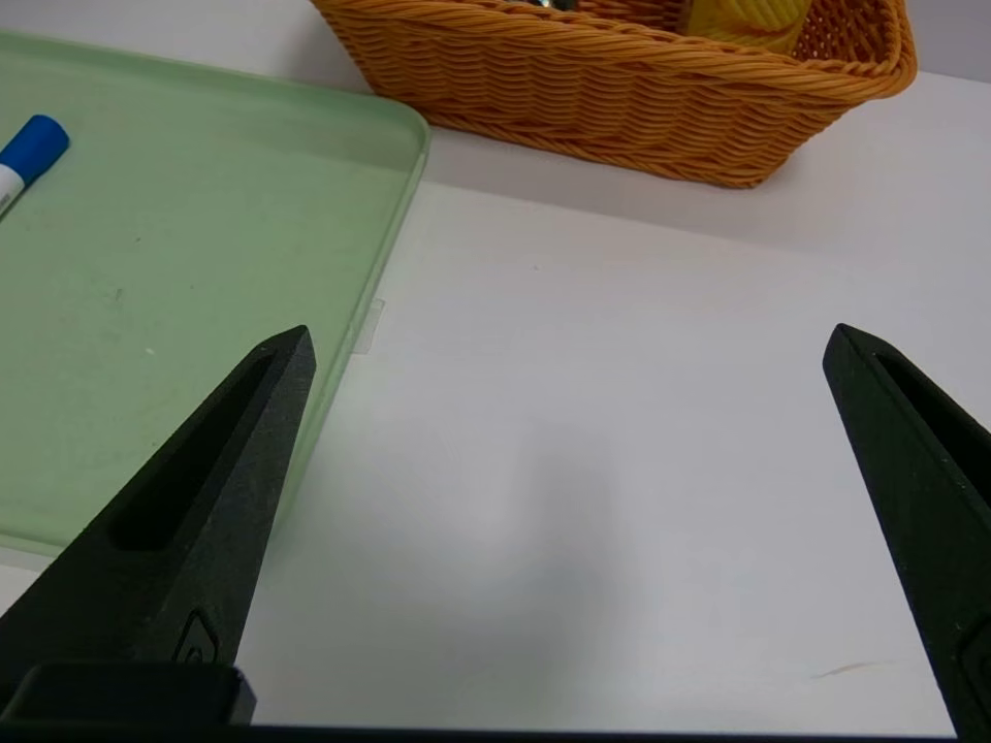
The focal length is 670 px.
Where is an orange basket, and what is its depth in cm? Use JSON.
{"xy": [583, 84], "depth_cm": 31.4}
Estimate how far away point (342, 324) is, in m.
0.289
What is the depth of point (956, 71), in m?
0.456
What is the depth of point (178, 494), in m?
0.081
